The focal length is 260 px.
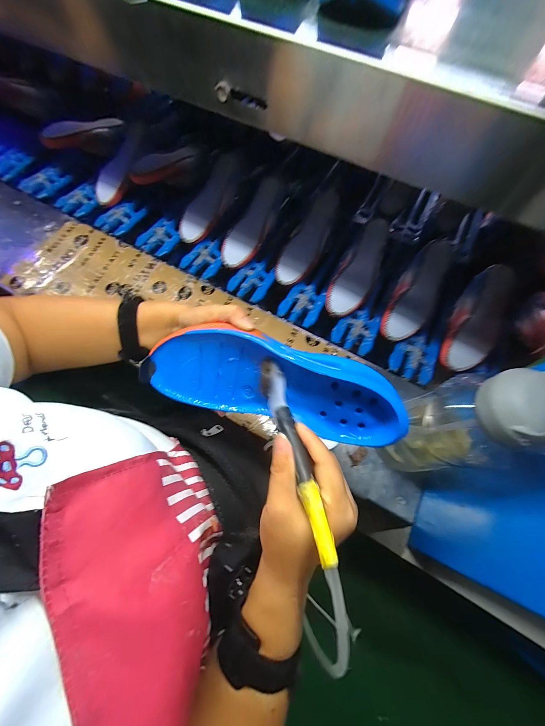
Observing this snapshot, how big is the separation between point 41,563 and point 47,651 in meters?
0.04

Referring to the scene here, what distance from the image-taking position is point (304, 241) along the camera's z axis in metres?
0.65

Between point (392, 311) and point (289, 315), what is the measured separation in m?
0.23

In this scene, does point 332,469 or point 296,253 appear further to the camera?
point 296,253

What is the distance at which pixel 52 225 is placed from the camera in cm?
65.7

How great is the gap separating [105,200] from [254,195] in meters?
0.44

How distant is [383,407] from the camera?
0.26 meters

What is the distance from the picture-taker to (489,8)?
1.369 feet

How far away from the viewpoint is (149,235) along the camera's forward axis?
697 millimetres

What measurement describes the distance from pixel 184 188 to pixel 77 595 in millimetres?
842

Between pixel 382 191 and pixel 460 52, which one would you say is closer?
pixel 460 52

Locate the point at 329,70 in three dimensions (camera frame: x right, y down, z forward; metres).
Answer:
(0.095, -0.488, 0.434)

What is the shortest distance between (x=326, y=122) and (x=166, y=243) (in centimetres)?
46.9

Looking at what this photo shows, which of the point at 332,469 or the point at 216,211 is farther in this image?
the point at 216,211

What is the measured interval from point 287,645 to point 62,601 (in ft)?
0.51

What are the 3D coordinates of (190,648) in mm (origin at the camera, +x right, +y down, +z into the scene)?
(-52, 183, 167)

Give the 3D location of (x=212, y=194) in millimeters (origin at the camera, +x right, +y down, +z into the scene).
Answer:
(-161, -451, 696)

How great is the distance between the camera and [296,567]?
185mm

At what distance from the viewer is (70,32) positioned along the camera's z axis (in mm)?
532

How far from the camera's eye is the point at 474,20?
0.43 meters

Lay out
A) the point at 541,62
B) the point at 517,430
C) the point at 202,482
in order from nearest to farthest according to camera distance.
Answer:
the point at 517,430 < the point at 202,482 < the point at 541,62

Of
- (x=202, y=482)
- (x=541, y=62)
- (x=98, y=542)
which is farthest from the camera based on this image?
(x=541, y=62)

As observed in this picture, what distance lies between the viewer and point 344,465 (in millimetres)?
466
